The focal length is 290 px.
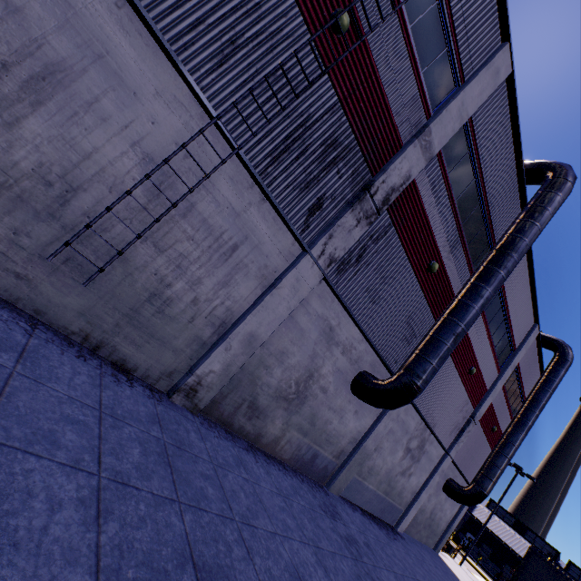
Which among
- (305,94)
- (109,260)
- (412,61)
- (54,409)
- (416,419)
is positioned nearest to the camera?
(54,409)

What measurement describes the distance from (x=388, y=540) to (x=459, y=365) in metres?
8.37

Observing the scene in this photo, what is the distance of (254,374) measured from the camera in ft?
26.4

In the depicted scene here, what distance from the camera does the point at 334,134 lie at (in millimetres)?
7332

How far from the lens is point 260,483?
6.76m

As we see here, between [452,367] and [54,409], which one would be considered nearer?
[54,409]

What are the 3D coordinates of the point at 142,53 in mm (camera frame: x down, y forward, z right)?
(-4060, 4969, -2523)

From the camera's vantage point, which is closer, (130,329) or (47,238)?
(47,238)

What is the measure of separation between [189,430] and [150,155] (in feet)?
18.3

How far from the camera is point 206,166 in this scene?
5.98m

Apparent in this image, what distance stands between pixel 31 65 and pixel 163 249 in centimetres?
325

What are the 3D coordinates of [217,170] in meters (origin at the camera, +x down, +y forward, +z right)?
(-2.53, 6.11, -1.54)

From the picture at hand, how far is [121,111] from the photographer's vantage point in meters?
5.03

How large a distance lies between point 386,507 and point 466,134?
16965 mm

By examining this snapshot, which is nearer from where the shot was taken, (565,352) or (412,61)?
(412,61)

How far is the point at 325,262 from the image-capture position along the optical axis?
8.02m

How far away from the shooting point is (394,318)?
10.7m

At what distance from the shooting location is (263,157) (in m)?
6.55

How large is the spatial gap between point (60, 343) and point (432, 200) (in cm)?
1098

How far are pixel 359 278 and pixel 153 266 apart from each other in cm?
592

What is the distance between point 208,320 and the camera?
6914 mm

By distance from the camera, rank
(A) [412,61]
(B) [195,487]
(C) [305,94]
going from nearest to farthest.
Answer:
1. (B) [195,487]
2. (C) [305,94]
3. (A) [412,61]

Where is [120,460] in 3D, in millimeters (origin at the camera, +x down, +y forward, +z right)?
(2260, 3857, -2260)
